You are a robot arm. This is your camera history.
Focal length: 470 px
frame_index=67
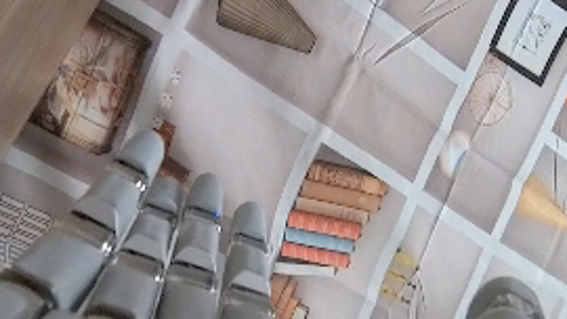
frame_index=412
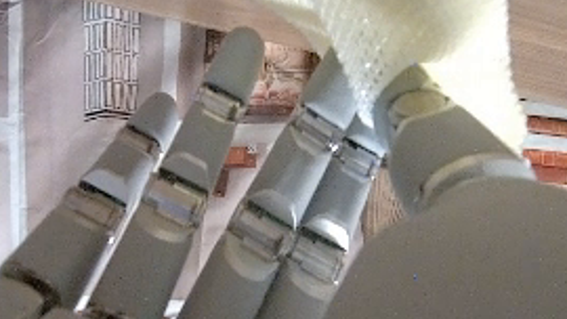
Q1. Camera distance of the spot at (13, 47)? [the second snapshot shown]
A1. The camera is 52.8 centimeters from the spot at (13, 47).

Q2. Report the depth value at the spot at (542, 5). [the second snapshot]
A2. Approximately 33.9 centimeters.

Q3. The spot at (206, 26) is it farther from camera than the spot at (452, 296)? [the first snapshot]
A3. No

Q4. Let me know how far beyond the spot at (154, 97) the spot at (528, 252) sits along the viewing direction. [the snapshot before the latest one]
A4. Roughly 15.9 centimeters farther from the camera.

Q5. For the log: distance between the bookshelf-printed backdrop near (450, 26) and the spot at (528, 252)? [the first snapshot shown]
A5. Roughly 31.1 centimeters.

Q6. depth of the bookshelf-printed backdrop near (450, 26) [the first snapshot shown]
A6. Depth: 64.1 centimeters.

